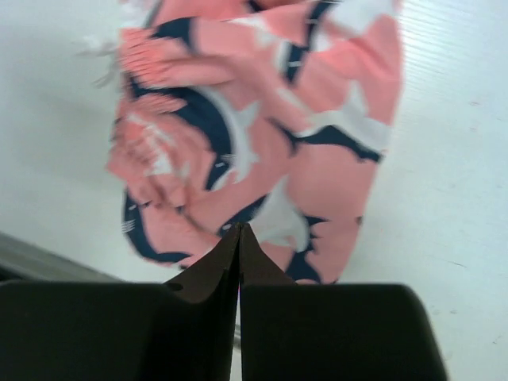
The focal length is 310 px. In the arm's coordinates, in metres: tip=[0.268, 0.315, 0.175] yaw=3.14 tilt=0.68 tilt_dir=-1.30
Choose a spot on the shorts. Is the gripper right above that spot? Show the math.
Shorts: at (262, 135)
Where the gripper would land: (281, 178)
Offset right in the picture ≈ -0.018 m
Offset up in the picture ≈ 0.038 m
Picture right, in the arm's axes = (cos(yaw), sin(yaw)) = (cos(3.14), sin(3.14)) = (-1.000, 0.002)
Picture up, in the arm's axes = (-sin(yaw), cos(yaw)) = (-0.002, -1.000)
Move = offset right × picture right + offset up × picture up = -0.018 × (-1.000, 0.002) + 0.038 × (-0.002, -1.000) = (0.018, -0.038) m
Target = tip + move = (0.268, 0.315) + (0.018, -0.038) = (0.286, 0.277) m
Length of the move = √(0.018² + (-0.038)²) = 0.042 m
Lined up (within 0.02 m)? 0.042 ≥ 0.02, so no
